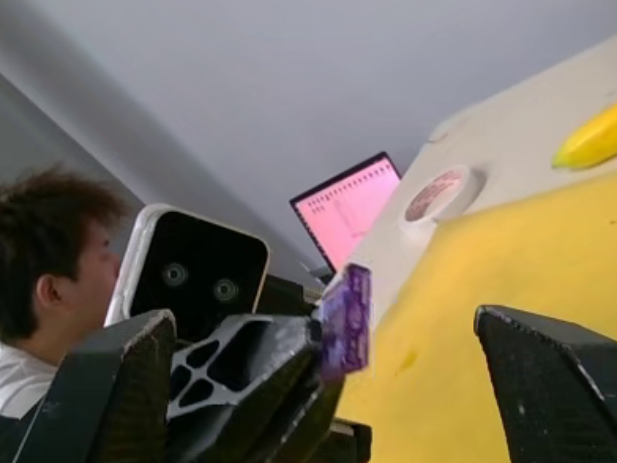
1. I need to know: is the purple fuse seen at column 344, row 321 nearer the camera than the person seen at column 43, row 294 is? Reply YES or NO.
YES
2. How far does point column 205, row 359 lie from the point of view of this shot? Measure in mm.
132mm
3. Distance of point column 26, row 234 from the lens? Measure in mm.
877mm
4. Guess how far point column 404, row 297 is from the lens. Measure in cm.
56.8cm
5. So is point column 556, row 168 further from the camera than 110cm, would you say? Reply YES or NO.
NO
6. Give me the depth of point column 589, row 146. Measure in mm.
532mm
